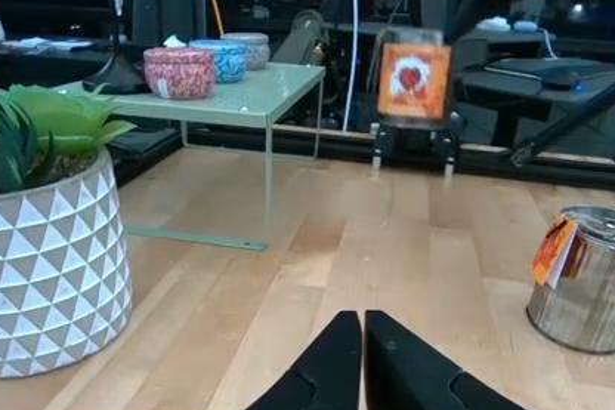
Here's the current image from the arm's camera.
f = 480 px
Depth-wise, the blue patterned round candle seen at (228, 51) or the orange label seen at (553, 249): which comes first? orange label
